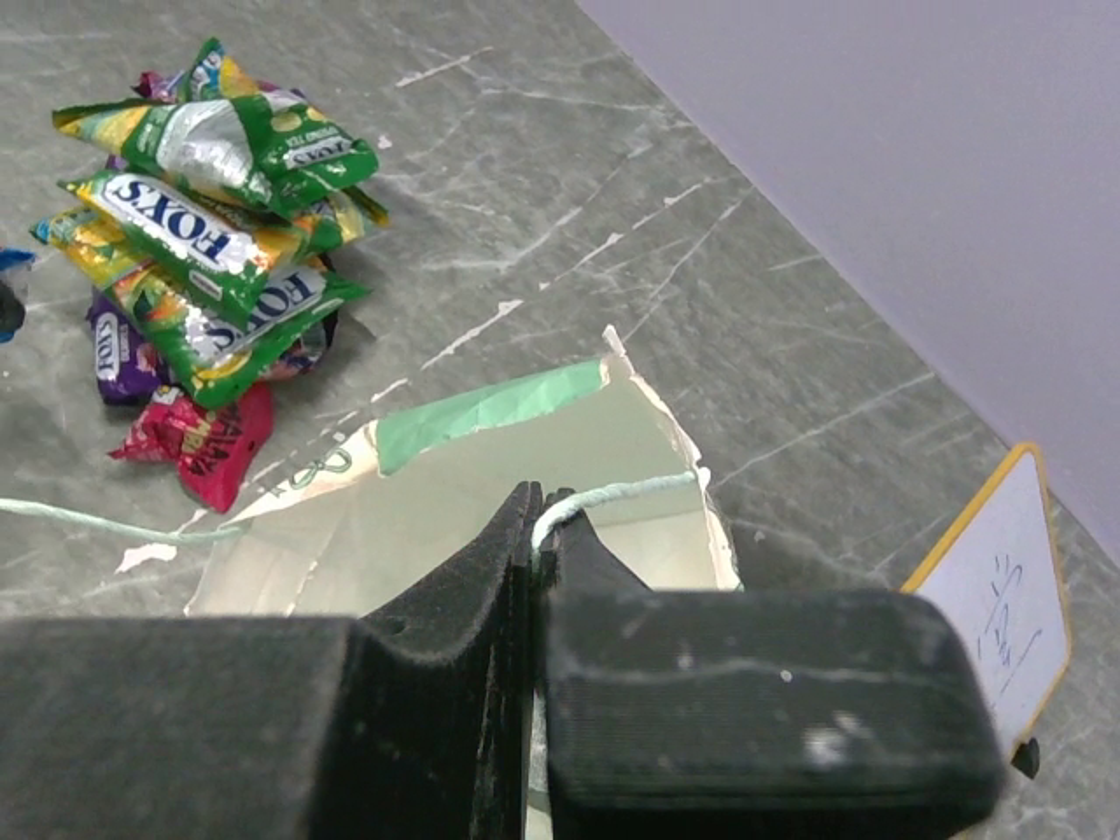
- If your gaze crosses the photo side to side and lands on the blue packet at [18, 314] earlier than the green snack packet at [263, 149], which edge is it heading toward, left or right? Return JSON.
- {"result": "right"}
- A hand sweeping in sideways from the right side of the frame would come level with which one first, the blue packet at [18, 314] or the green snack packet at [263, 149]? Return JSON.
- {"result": "the green snack packet"}
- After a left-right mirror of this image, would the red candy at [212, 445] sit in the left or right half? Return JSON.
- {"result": "right"}
